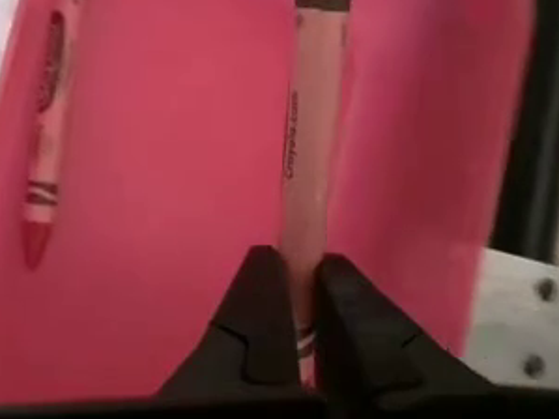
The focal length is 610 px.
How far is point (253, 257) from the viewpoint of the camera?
101mm

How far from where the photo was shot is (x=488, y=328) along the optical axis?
8.93 inches

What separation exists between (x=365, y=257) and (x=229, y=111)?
69mm

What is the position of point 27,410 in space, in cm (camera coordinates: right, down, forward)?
(-1.5, 1.2, 3.5)

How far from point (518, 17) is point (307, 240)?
113 millimetres

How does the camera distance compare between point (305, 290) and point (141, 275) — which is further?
point (141, 275)

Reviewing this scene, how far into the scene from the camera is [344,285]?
90mm

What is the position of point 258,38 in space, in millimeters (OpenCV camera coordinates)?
(-7, -56, 197)

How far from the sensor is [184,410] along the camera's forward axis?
0.118ft

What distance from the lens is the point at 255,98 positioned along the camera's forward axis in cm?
19.7

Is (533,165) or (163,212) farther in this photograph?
(533,165)

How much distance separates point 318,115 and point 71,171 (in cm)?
10.5

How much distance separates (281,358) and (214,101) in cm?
13.4

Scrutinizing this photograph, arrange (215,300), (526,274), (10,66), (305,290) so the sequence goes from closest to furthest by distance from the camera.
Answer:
(305,290), (10,66), (215,300), (526,274)

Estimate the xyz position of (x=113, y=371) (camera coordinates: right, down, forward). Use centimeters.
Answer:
(-5.0, 4.8, 18.0)

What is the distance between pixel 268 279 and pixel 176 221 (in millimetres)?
100

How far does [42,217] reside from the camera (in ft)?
0.54

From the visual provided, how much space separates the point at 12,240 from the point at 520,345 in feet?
0.60

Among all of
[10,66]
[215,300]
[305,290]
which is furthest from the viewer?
[215,300]

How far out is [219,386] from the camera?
2.41 inches

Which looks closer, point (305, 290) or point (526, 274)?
point (305, 290)

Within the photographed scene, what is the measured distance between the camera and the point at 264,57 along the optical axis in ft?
0.65

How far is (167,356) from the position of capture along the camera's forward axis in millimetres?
188
